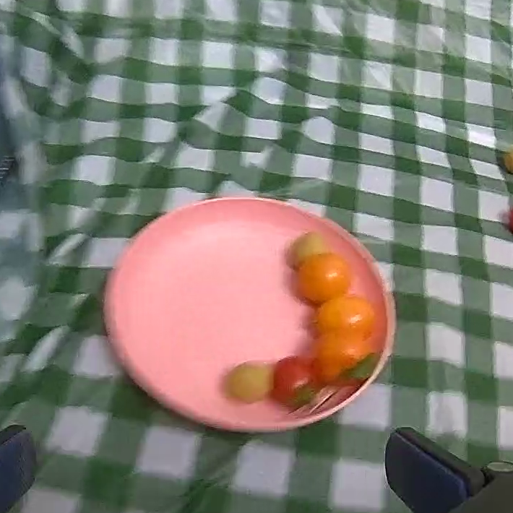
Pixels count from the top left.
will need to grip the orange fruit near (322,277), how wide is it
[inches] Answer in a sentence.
The real width of the orange fruit near (322,277) is roughly 1.5 inches.

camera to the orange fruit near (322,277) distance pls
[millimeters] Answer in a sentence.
Seen from the camera, the orange fruit near (322,277) lies at a depth of 373 millimeters.

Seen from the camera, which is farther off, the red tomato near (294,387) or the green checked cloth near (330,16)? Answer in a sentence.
Comparing the red tomato near (294,387) with the green checked cloth near (330,16), the object at greater depth is the green checked cloth.

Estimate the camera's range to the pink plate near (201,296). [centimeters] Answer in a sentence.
The camera sees the pink plate near (201,296) at a depth of 38.8 centimeters.

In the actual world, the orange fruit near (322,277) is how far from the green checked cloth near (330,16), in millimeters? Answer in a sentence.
As the crow flies, the orange fruit near (322,277) to the green checked cloth near (330,16) is 352 millimeters.

